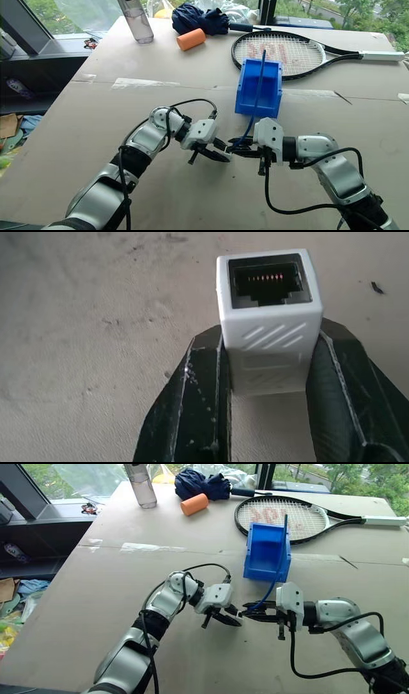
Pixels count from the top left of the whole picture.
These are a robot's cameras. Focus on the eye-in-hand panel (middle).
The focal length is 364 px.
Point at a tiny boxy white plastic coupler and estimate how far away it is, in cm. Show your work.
Pixel: (268, 321)
Edge pixels: (221, 327), (322, 317)
Apparent size = √((322 - 221)² + (327 - 317)²) = 101 px
Real size ≈ 2.1 cm
Depth = focal length · real size / apparent size = 364 · 2.1 / 101 = 7.6 cm
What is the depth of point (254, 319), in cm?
7.6
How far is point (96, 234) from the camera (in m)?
0.136
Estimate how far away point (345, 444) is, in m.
0.062
